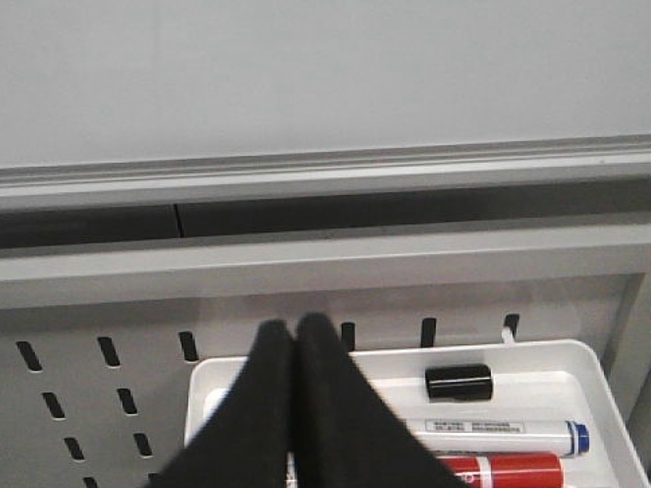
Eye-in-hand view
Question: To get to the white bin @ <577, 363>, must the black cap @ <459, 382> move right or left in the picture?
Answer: Right.

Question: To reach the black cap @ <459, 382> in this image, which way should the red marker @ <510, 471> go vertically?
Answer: Up.

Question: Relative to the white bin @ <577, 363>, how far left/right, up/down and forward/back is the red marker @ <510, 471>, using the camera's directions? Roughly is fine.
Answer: 4 centimeters to the left, then 4 centimeters down, then 3 centimeters back.

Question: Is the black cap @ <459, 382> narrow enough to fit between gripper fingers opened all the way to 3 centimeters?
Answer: Yes.

